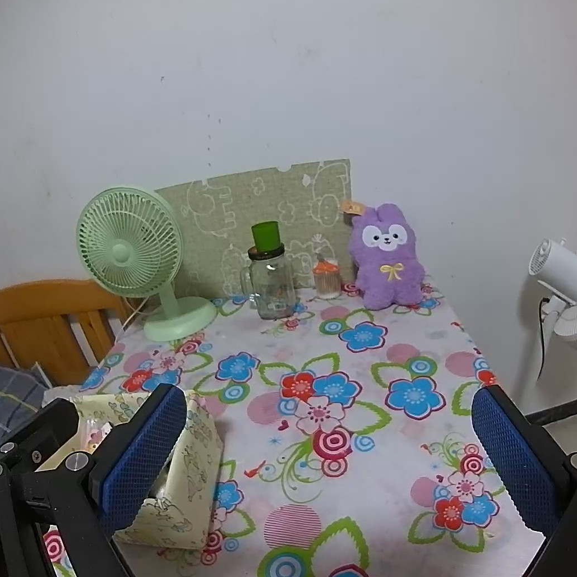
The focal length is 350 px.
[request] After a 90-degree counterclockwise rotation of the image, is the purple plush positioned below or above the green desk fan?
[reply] Above.
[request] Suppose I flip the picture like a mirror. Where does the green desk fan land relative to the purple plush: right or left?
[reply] Right.
